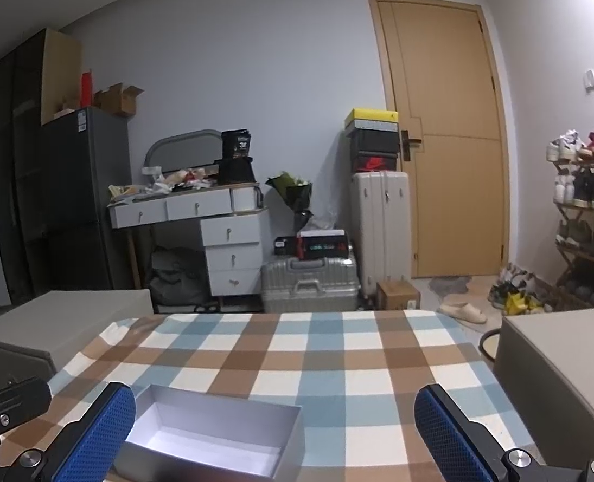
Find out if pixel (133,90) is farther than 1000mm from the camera yes
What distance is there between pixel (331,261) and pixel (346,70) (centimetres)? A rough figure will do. Approximately 137cm.
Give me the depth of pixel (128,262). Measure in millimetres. 2082mm, roughly.
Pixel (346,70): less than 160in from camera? yes
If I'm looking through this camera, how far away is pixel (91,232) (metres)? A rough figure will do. Looks like 1.86m.
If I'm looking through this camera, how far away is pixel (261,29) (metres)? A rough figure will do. Estimated at 2.04m.
